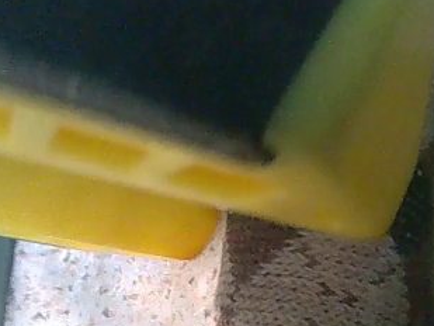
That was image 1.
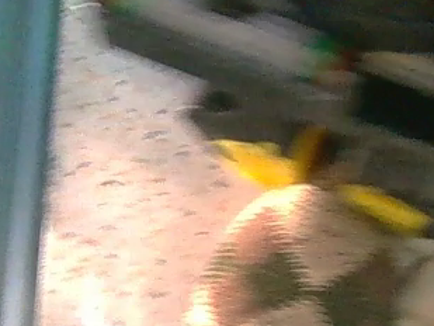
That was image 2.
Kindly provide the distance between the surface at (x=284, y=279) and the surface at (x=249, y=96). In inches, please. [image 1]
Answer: 2.1 in
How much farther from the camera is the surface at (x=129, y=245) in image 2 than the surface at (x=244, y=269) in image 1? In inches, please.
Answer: 4.0 in
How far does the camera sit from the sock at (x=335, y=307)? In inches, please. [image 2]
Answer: 4.9 in
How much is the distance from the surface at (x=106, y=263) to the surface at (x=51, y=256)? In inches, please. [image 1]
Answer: 1.4 in
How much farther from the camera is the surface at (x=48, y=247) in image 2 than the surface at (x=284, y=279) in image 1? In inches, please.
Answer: 4.3 in
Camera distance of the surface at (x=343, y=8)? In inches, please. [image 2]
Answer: 3.1 in
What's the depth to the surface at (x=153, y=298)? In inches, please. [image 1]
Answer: 6.3 in
